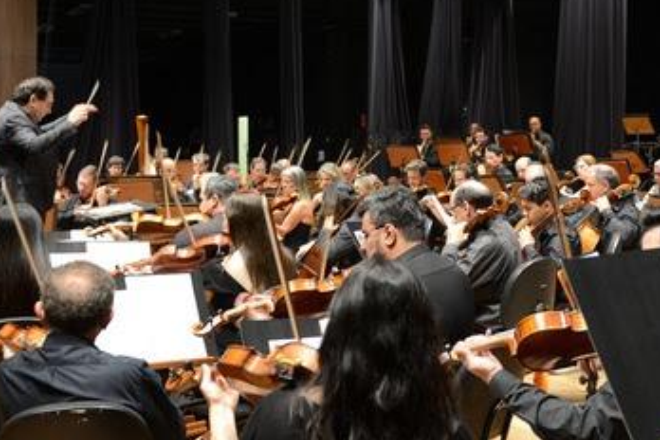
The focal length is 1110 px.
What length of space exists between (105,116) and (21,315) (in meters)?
10.5

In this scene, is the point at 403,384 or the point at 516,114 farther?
the point at 516,114

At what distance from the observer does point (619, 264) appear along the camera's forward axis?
7.36ft

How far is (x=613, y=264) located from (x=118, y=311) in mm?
2113

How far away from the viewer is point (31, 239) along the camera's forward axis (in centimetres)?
505

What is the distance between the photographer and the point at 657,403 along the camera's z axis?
2.13 m

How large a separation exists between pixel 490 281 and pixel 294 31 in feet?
32.4

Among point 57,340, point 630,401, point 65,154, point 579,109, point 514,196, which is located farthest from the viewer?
point 579,109

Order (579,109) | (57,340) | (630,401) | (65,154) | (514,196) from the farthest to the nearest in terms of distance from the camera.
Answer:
(579,109) > (65,154) > (514,196) > (57,340) > (630,401)

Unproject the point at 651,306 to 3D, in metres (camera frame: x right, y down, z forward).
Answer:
(0.65, 0.18, 2.22)

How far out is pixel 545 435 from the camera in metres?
2.76

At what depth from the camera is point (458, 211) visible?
7094mm

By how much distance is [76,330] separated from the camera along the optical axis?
3325 millimetres

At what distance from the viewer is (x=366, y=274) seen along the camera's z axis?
2.37 m

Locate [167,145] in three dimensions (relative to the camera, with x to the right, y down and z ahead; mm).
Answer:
(-2625, -1242, 18753)

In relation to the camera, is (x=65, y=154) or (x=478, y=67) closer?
(x=65, y=154)

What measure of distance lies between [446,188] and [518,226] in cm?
464

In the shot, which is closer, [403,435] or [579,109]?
[403,435]

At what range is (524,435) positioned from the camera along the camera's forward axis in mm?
5889

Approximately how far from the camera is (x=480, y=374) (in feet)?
9.16

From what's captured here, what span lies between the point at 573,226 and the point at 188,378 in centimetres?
455

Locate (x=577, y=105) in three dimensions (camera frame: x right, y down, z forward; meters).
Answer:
(3.71, -1.72, 16.39)

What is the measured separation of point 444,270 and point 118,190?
214 inches
